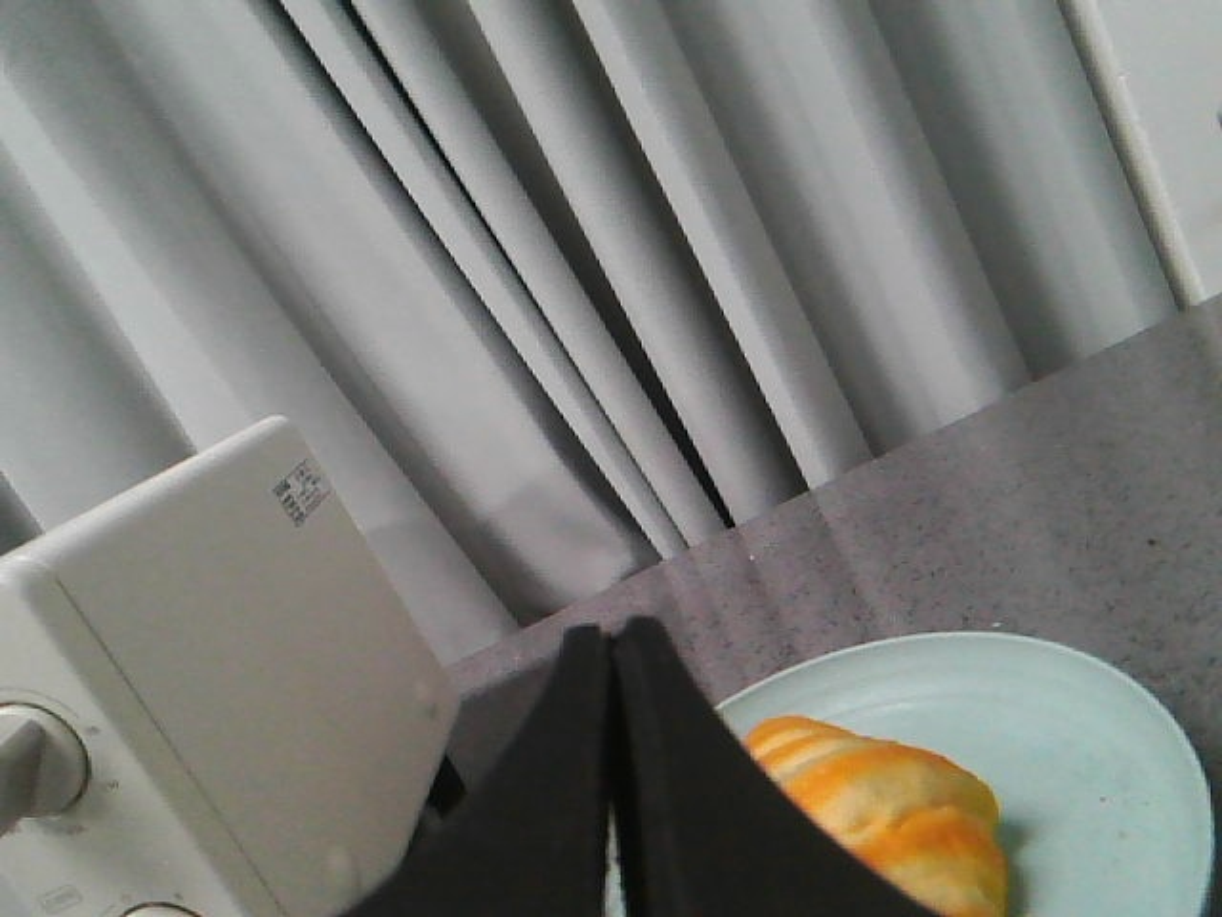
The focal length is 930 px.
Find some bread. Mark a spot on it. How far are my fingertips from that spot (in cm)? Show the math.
Where the fingertips would meet: pixel (624, 692), depth ≈ 11.7 cm
Bread: pixel (896, 814), depth ≈ 24.9 cm
Ahead = object depth - fingertip depth = 24.9 - 11.7 = 13.2 cm
Right of the fingertips ≈ 7.3 cm
Down from the fingertips ≈ 6.8 cm
Total distance = √(ahead² + right² + down²) = √(13.2² + 7.3² + 6.8²) = 16.5 cm
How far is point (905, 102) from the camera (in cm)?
59.8
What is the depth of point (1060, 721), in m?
0.299
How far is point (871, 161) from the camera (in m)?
0.596
